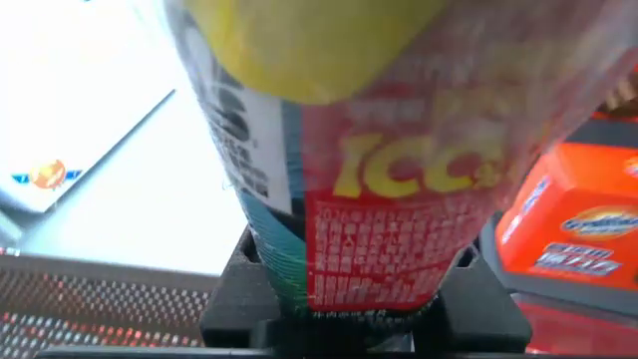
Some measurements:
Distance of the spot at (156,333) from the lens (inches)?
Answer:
The spot at (156,333) sits about 14.4 inches away.
